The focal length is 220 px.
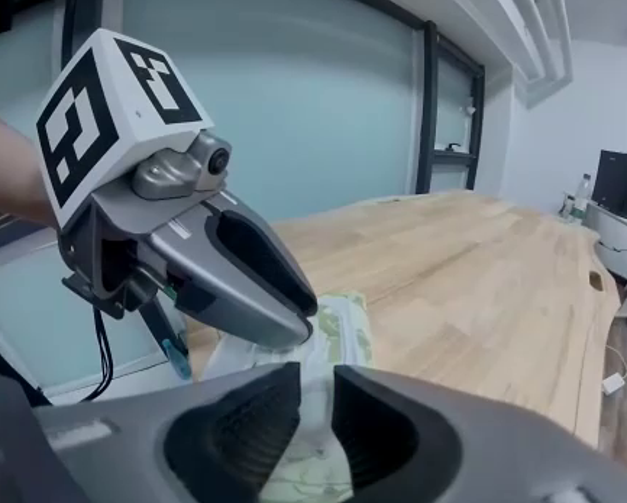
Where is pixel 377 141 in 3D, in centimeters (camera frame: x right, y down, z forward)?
(36.9, -63.9, 117.4)

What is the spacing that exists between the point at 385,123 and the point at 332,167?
463 mm

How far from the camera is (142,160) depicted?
8.2cm

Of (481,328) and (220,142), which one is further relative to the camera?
(481,328)

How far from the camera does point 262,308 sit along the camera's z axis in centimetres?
10.9

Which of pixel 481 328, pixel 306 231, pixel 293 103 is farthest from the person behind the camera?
pixel 293 103

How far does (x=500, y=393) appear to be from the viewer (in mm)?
149

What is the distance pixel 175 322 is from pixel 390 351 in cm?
97.1

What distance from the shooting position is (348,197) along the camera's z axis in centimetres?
121.9

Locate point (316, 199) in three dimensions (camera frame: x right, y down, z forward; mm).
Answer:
(15, -269, 1111)

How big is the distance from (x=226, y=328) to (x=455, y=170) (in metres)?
2.264

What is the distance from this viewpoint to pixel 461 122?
1.573m

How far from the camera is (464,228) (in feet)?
1.775

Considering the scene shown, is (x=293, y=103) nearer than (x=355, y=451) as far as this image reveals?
No

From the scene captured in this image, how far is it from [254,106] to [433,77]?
1.160 m

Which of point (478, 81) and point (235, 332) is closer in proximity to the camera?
point (235, 332)

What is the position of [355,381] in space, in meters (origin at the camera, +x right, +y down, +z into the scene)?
(0.018, 0.057, 0.086)

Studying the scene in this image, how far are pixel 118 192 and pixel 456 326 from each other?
12.97 inches

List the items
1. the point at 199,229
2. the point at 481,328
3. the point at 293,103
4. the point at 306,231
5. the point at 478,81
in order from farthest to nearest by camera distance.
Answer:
the point at 478,81, the point at 293,103, the point at 306,231, the point at 481,328, the point at 199,229

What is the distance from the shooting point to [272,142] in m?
0.885

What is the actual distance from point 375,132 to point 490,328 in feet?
3.968

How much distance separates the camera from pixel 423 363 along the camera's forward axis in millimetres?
196

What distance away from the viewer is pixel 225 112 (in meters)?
0.738
